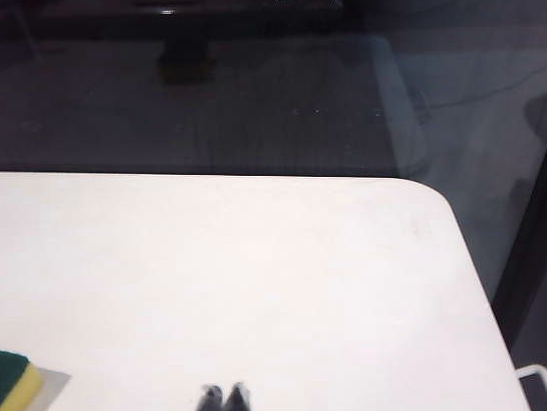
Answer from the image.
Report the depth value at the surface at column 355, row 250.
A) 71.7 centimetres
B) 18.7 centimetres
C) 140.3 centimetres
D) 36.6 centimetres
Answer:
D)
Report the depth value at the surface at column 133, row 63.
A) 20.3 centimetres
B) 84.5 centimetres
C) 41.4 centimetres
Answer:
C)
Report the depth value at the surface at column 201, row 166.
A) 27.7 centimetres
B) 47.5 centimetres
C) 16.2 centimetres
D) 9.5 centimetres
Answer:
B)
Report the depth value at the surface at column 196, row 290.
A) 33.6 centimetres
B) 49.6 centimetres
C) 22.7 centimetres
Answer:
A)
